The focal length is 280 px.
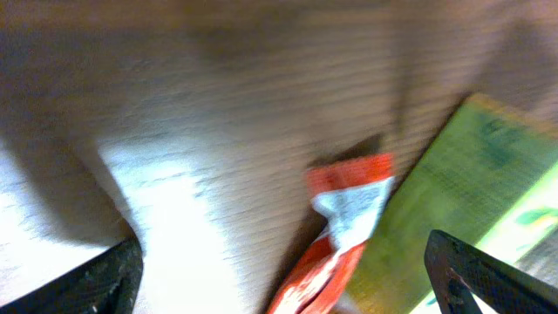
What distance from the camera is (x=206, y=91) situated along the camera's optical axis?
7.7 centimetres

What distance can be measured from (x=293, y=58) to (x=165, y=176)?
0.052 m

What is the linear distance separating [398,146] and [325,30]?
0.061 metres

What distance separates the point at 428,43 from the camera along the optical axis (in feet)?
0.312

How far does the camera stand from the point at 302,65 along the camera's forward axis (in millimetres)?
83

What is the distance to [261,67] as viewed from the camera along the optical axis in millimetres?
79

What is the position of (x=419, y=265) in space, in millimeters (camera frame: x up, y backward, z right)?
(-47, -119, 61)

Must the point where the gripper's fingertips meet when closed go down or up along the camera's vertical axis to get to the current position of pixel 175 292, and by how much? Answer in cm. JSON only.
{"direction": "down", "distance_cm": 2.2}

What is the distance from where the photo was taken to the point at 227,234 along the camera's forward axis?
0.109m

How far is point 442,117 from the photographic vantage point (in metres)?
0.118

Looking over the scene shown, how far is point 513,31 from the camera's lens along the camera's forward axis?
106 mm

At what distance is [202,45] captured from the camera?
71mm

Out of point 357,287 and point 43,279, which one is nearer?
point 43,279

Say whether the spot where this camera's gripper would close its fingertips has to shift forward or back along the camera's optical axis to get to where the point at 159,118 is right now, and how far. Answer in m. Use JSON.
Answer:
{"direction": "back", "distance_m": 0.018}

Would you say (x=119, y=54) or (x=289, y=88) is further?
(x=289, y=88)

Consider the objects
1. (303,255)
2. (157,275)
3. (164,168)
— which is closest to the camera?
(164,168)

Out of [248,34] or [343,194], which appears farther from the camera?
[343,194]

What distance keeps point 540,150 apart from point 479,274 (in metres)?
0.052

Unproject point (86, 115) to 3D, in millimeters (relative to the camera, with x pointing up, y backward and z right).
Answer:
(10, -70, -47)

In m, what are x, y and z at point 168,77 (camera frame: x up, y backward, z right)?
(0.020, -0.072, -0.028)

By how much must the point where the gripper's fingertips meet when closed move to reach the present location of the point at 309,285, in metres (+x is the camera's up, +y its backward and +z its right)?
(-0.024, -0.032, 0.015)

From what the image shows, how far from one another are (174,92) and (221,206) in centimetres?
4.4

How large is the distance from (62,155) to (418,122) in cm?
12.1

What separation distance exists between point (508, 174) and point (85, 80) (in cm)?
13.2

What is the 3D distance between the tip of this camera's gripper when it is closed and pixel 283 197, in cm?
2.4

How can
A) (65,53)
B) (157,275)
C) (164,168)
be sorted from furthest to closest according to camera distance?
(157,275) > (164,168) > (65,53)

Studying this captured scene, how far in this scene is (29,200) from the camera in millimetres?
76
